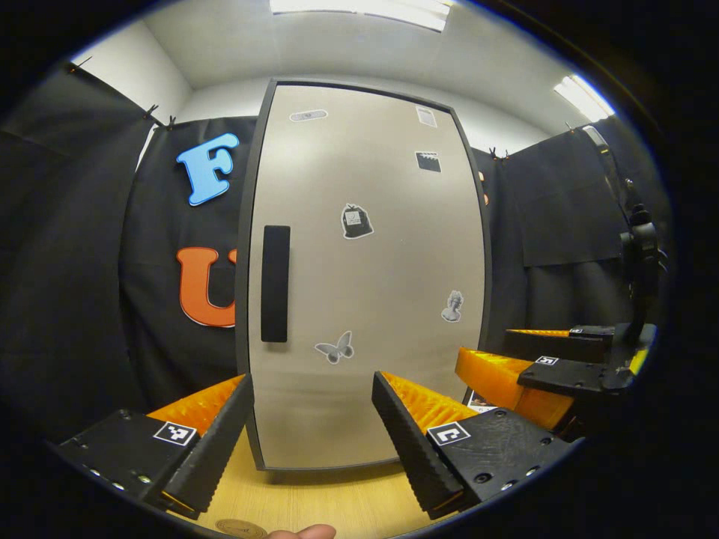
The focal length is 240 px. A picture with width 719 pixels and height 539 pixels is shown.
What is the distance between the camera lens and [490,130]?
1244 mm

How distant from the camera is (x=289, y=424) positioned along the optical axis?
270mm

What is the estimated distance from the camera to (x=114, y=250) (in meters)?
0.48

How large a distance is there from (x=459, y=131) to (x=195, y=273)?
838 mm

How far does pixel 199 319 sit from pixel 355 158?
0.69 metres

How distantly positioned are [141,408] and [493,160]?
203.9 centimetres

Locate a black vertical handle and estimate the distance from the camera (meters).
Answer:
(275, 283), 0.264 meters

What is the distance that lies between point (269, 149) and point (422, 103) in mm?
348

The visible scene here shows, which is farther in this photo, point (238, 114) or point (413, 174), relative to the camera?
point (238, 114)

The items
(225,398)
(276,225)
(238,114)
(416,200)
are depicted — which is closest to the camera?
(225,398)

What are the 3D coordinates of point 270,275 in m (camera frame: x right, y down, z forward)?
(-0.102, 0.008, 0.262)

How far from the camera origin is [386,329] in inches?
12.27

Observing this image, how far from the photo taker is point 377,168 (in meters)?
0.33

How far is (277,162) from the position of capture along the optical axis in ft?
0.94

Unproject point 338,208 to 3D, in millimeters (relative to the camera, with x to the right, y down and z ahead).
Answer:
(-26, -91, 305)

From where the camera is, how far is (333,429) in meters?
0.29

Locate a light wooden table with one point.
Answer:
(307, 501)

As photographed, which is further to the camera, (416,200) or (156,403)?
(156,403)

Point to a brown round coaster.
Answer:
(240,528)

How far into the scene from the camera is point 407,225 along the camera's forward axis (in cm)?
33.0
